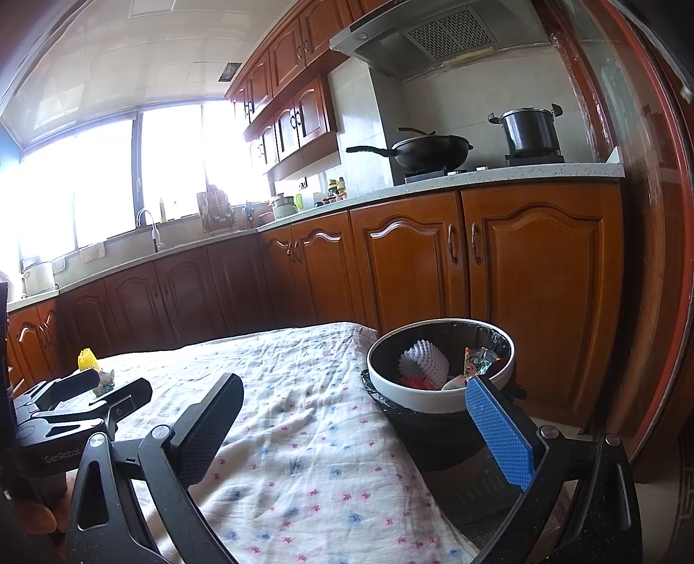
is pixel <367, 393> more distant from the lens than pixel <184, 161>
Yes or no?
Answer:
no
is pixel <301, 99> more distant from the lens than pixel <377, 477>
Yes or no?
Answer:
yes
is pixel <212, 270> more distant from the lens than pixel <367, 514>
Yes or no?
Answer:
yes
